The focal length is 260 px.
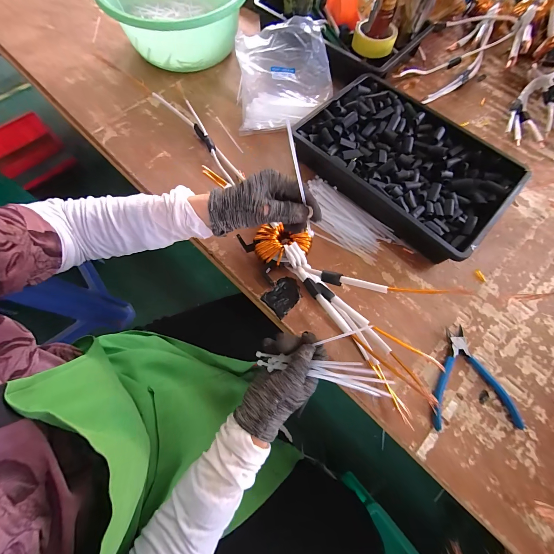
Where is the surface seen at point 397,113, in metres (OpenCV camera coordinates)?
(0.233, -0.316, 0.488)

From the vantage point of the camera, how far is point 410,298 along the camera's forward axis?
16.67 inches

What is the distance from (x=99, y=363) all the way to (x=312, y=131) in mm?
507

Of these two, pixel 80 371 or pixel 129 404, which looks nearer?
pixel 80 371

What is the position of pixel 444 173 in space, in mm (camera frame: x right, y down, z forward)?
(302, -187, 461)

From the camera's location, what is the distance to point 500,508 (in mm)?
328

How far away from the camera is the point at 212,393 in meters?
0.45

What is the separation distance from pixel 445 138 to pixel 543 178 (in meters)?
0.23

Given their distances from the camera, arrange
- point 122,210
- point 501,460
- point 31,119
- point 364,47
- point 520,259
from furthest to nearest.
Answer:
point 31,119 → point 364,47 → point 520,259 → point 501,460 → point 122,210

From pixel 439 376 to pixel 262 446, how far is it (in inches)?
10.94

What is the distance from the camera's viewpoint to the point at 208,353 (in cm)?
47.6

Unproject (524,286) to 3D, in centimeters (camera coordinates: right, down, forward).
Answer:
(42.2, 1.5, 43.6)

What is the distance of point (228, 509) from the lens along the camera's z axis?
0.28 m

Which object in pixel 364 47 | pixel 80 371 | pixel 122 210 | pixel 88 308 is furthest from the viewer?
pixel 88 308

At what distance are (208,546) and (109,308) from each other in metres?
1.00

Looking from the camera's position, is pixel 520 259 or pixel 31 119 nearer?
pixel 520 259

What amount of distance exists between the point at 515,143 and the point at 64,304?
133.7 centimetres

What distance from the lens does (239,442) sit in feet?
0.95

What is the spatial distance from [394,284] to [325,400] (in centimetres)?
75.4

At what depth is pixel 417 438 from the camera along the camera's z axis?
35.4 centimetres

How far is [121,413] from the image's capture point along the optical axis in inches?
12.13

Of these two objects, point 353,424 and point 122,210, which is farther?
point 353,424

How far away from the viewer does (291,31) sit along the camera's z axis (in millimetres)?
539
